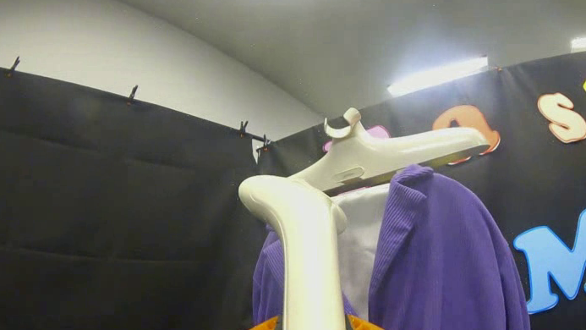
which farther the white inner garment located at 364,237 vs the point at 402,242	the white inner garment located at 364,237
the purple jacket located at 443,279 / the white inner garment located at 364,237 distance	0.114 m
the purple jacket located at 443,279-to-point at 494,129 depth gap	0.541 m
distance from camera to the point at 216,232	0.945 m
range to the point at 434,45	2.224 m
the point at 302,151 z-depth	1.231 m
distance camera to the point at 106,169	0.753 m
